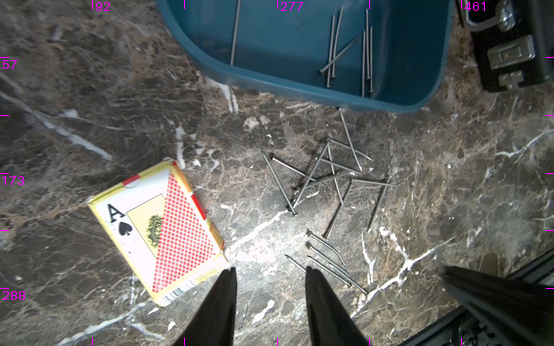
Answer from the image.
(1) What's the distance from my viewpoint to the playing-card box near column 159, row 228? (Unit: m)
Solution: 0.161 m
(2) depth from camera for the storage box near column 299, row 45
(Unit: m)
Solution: 0.203 m
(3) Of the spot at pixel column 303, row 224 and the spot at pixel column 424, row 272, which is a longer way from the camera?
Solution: the spot at pixel column 424, row 272
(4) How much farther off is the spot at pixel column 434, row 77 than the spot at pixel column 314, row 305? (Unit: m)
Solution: 0.101 m
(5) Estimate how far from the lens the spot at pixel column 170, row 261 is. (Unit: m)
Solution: 0.166 m
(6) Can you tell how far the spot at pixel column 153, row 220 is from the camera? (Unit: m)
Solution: 0.159 m
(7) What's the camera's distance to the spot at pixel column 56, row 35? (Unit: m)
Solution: 0.146 m
